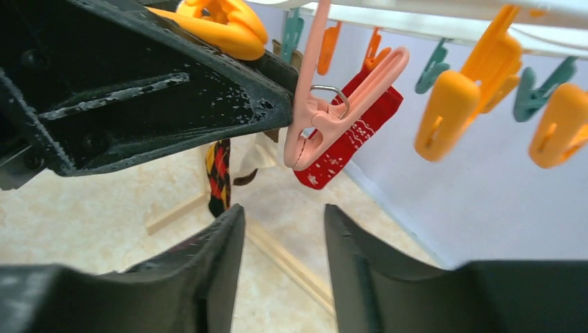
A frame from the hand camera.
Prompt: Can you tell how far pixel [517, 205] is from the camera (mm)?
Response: 493

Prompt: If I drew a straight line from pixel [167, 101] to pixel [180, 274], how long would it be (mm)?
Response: 61

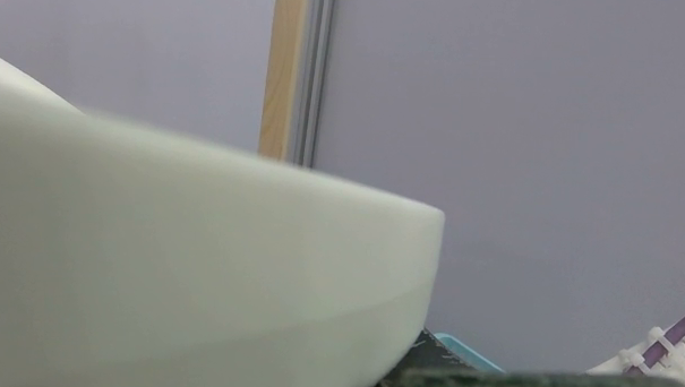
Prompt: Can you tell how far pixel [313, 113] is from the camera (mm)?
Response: 884

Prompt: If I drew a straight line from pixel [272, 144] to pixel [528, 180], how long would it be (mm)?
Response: 429

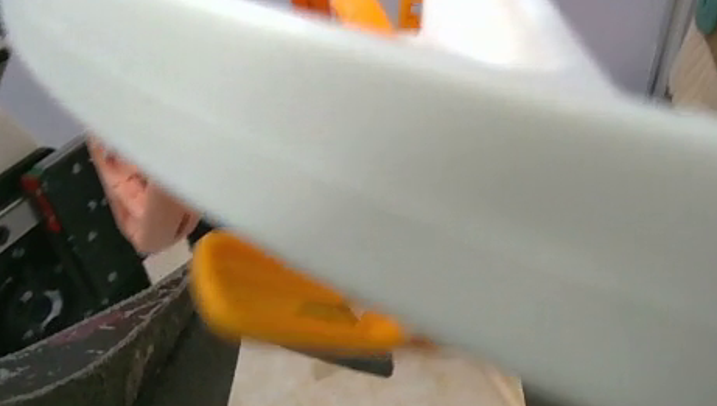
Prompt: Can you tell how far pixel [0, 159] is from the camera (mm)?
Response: 201

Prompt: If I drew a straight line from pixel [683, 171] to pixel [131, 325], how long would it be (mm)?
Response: 77

